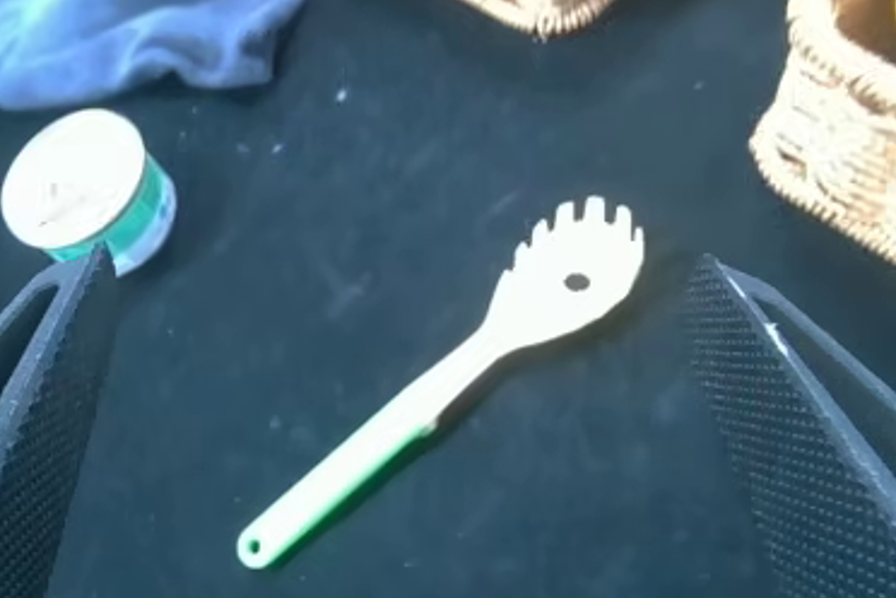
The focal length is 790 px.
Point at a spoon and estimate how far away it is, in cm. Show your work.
Pixel: (446, 396)
Edge pixels: (295, 546), (629, 212)
Span in pixels = √((629 - 295)² + (546 - 212)²) = 472 px
Physical span ≈ 16.5 cm
Depth = focal length × physical span / span in pixels = 790 × 16.5 / 472 = 27.6 cm
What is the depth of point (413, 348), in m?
0.286
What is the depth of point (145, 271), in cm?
33.8
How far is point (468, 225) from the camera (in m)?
0.301
